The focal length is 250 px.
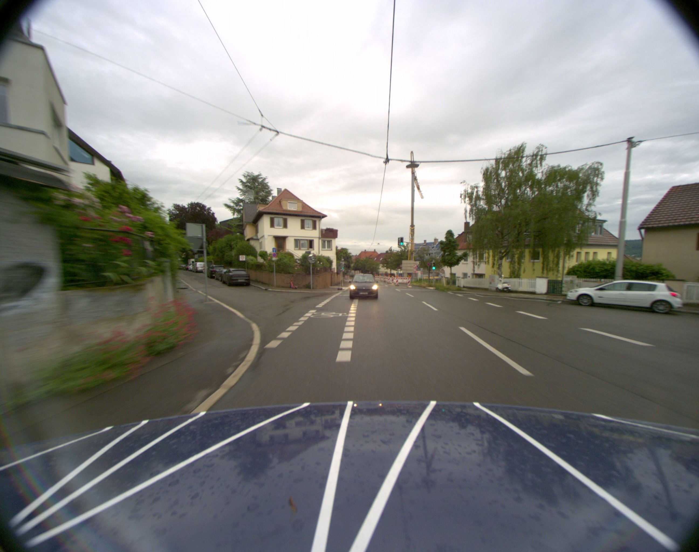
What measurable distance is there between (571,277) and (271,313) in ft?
64.1

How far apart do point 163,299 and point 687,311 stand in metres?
22.5

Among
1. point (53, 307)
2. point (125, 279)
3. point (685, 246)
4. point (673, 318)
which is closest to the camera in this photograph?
point (53, 307)

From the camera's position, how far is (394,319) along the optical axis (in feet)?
26.5

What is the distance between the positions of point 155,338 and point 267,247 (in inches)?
1126

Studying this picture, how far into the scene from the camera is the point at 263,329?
7287 millimetres

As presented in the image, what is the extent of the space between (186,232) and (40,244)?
341 inches

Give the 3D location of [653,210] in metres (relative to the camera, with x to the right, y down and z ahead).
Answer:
(21.23, -4.78, 17.24)

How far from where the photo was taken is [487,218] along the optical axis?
2020 cm

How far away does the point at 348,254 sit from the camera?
5084cm

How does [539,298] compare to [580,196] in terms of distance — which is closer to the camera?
[539,298]

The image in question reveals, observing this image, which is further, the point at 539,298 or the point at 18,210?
the point at 539,298

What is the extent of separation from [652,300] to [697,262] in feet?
25.2

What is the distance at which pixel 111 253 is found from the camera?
4.32 metres

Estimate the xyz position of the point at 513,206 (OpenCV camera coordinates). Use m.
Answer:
(13.65, -6.04, 20.58)

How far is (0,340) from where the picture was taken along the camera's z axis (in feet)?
9.49

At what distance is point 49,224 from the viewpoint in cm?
326

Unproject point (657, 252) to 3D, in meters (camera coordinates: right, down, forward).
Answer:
(20.42, -1.71, 16.36)

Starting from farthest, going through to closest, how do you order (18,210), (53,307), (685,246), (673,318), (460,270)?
1. (460,270)
2. (685,246)
3. (673,318)
4. (53,307)
5. (18,210)

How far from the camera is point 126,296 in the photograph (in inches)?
172

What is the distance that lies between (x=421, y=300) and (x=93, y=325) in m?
12.6

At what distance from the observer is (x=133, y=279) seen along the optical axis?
505 centimetres

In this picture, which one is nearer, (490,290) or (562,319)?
(562,319)
